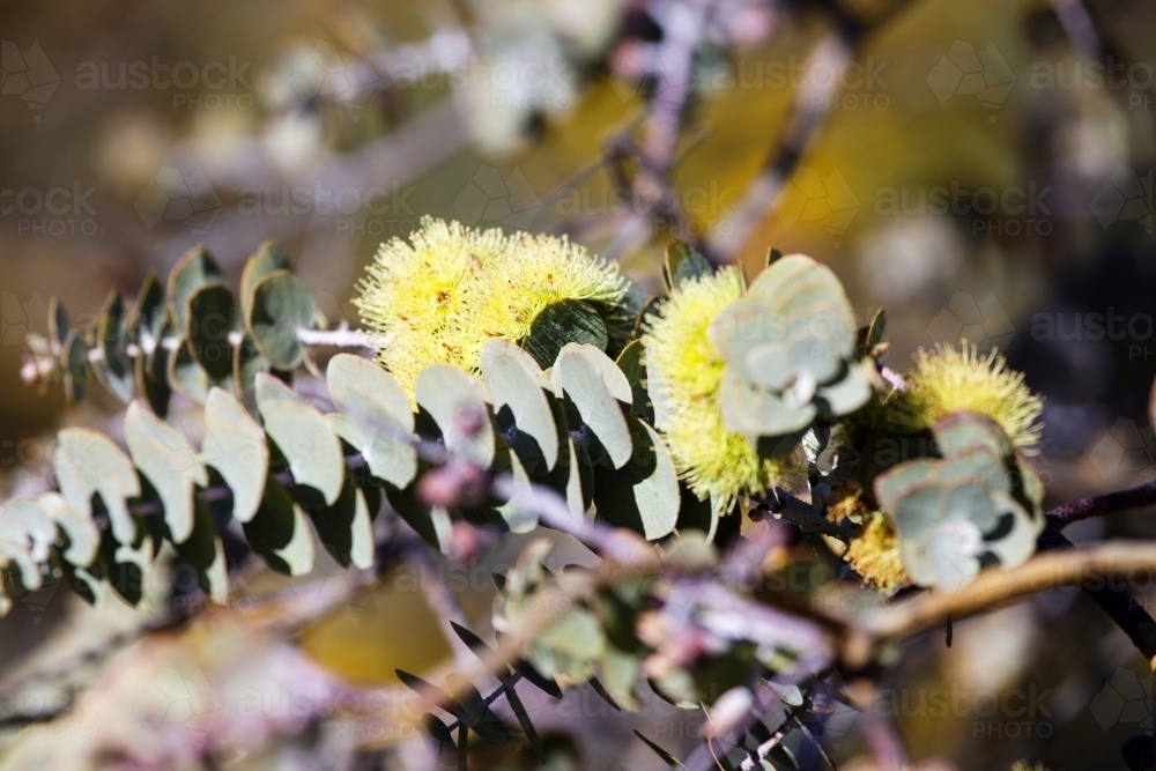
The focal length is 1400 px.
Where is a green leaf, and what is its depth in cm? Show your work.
Location: (165, 467)
Edge pixels: (135, 401), (192, 531)
Span in the image = sqrt((192 - 135)**2 + (531 - 401)**2) = 142 px
Real span ~ 3.2 cm
Depth = focal length * real span / span in the image = 1400 * 3.2 / 142 = 31.5 cm
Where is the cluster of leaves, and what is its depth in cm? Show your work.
Location: (185, 334)
Edge pixels: (32, 369), (312, 304)
Span in the image = sqrt((312 - 32)**2 + (369 - 304)**2) = 287 px
Real span ~ 7.8 cm
Depth = focal length * real span / span in the image = 1400 * 7.8 / 287 = 38.0 cm
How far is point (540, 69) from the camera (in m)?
0.526
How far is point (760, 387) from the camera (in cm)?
26.9
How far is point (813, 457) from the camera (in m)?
0.295
